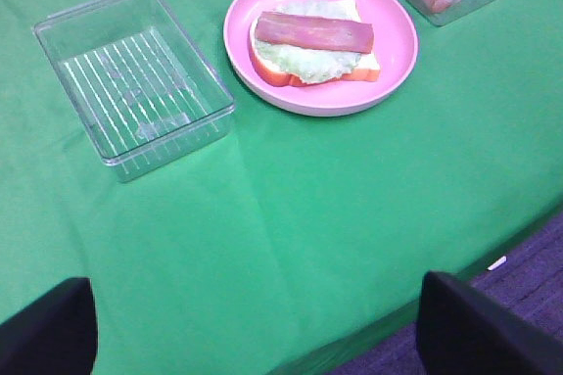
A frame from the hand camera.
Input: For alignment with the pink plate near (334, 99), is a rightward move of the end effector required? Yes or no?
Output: Yes.
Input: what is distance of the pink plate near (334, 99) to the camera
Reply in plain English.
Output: As far as I can tell, the pink plate near (334, 99) is 51.4 cm from the camera.
